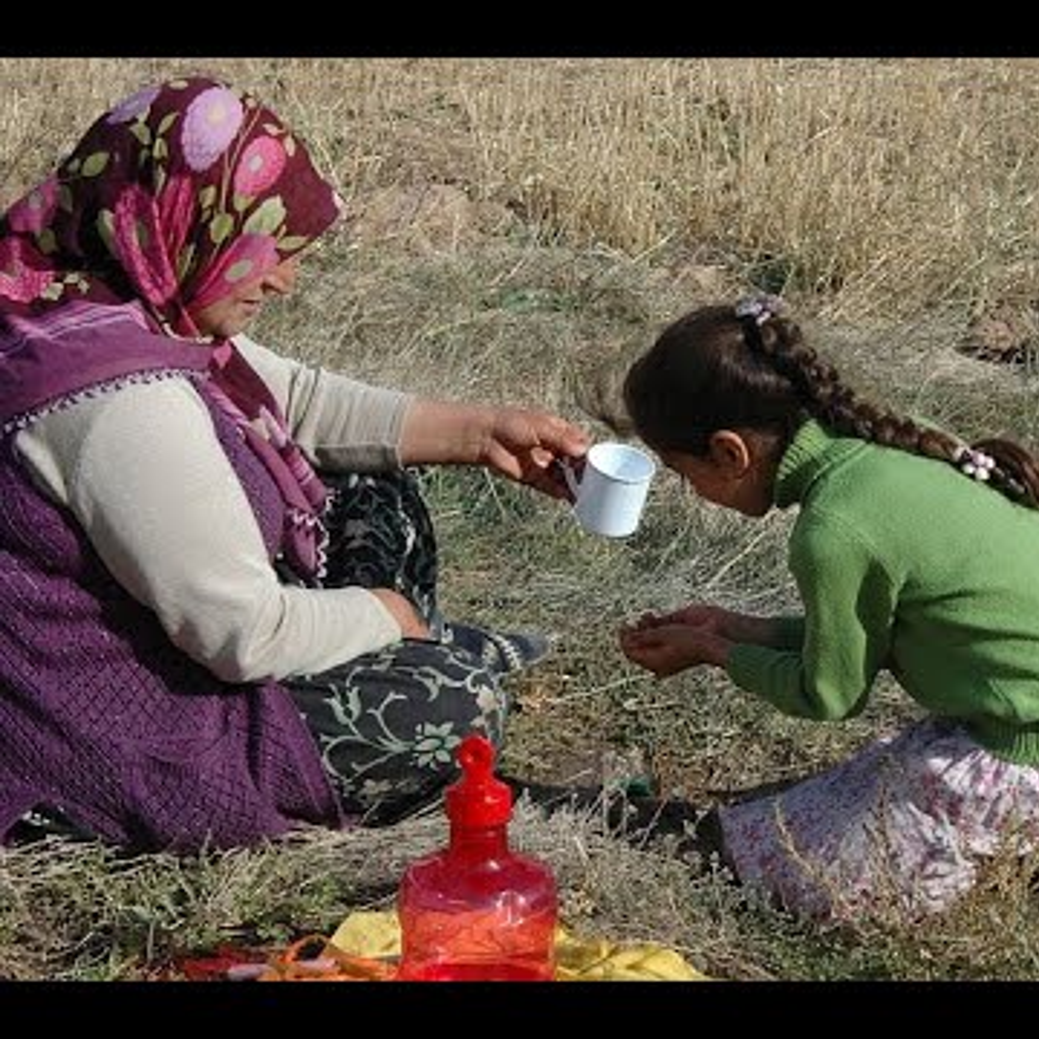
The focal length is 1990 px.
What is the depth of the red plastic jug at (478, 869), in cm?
269.9
